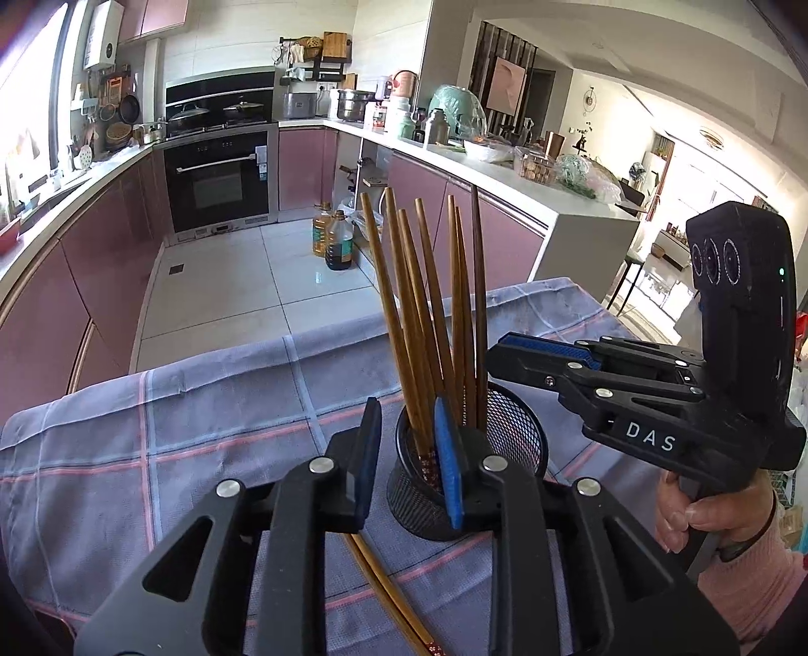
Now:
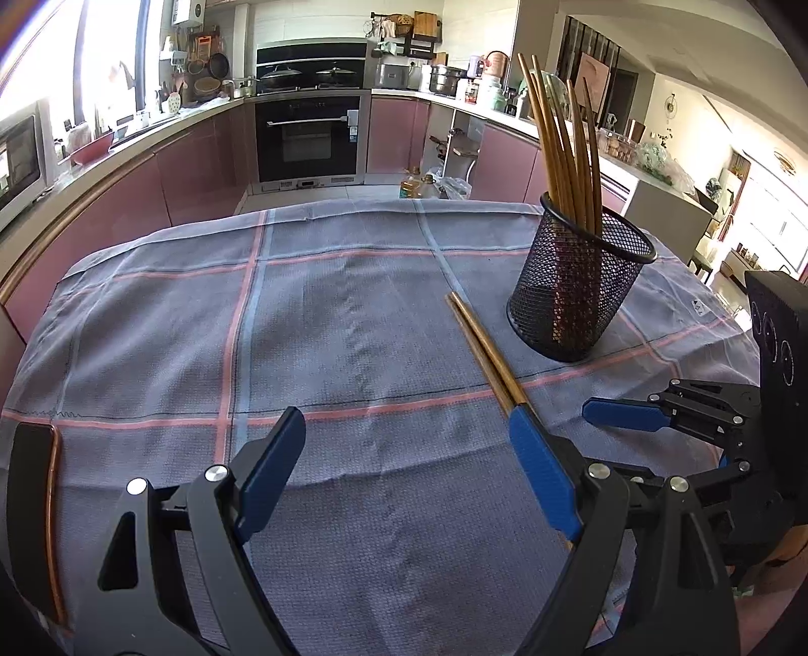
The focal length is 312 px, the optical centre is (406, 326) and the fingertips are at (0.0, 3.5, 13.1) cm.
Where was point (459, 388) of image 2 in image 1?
[343, 592]
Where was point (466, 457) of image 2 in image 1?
[357, 646]
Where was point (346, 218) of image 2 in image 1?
[217, 387]
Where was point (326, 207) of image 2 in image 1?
[198, 371]
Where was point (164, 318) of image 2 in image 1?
[96, 526]
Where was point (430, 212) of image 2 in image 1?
[304, 358]
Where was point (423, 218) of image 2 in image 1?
[297, 367]
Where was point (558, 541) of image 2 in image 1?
out of view
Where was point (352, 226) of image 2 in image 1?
[224, 399]
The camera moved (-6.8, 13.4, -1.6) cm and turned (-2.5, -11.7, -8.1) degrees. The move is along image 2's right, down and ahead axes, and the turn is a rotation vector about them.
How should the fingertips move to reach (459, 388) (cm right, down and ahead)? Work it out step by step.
In image 1: (343, 592)
Lens distortion: too large to triangulate
Estimated depth ~ 18.4 cm
Right of the camera ~ 3.2 cm
Down from the camera ~ 3.8 cm
Offset = (right, down, depth) - fingertips = (3.2, 3.8, 18.4) - (0.0, 3.5, 13.1) = (3.2, 0.3, 5.3) cm
Between the fingers? no
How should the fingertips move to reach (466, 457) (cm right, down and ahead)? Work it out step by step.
In image 1: (357, 646)
Lens distortion: too large to triangulate
Estimated depth ~ 15.2 cm
Right of the camera ~ 3.1 cm
Down from the camera ~ 6.9 cm
Offset = (right, down, depth) - fingertips = (3.1, 6.9, 15.2) - (0.0, 3.5, 13.1) = (3.1, 3.4, 2.1) cm
Between the fingers? no
